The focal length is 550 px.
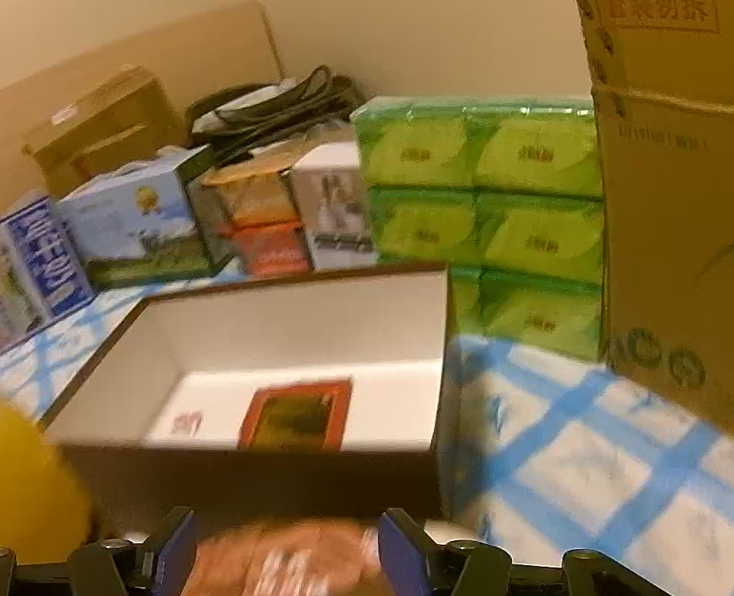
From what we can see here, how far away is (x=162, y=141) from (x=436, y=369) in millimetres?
1243

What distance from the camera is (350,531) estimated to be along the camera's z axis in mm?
301

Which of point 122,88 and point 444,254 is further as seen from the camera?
point 122,88

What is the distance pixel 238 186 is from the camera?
0.782m

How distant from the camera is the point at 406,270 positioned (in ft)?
1.721

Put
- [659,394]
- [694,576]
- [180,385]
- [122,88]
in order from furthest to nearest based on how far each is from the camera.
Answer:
[122,88] > [180,385] > [659,394] > [694,576]

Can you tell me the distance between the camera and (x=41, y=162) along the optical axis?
130.2cm

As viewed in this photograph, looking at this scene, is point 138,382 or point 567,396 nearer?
point 567,396

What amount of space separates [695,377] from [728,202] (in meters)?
0.162

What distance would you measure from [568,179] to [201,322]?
411mm

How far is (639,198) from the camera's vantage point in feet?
1.320

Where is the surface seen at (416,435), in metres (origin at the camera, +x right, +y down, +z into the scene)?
(0.046, 0.122, 0.483)

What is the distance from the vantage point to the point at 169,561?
0.325 ft

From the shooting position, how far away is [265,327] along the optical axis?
0.582 meters

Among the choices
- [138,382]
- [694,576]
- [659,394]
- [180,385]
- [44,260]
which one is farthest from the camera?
[44,260]

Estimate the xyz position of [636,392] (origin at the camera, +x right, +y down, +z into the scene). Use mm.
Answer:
(255, 78, 464)

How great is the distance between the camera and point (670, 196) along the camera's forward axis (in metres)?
0.372

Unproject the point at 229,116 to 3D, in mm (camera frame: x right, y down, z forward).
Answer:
(-361, -514, 1430)

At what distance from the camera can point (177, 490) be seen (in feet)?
1.186

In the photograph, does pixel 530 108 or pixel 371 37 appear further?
pixel 371 37

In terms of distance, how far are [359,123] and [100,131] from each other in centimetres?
110.4

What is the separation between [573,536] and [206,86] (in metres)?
1.740

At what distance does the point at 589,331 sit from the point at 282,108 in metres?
1.212
